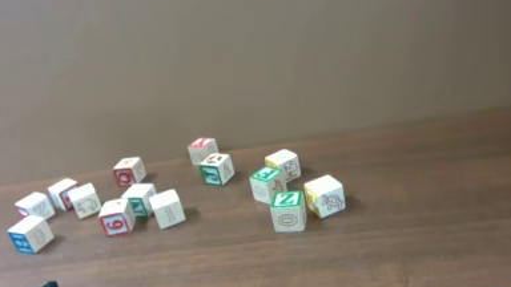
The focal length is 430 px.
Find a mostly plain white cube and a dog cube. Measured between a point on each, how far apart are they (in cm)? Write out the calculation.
Mostly plain white cube: at (167, 206), depth ≈ 47.7 cm
Dog cube: at (31, 235), depth ≈ 48.3 cm
Offset in the image plane ≈ 15.9 cm
Depth offset = 48.3 - 47.7 = 0.6 cm
Total distance = √(offset in the image plane² + depth offset²) = √(15.9² + 0.6²) = 15.9 cm
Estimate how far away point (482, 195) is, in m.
0.42
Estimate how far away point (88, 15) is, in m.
0.57
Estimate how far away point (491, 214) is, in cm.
39.7
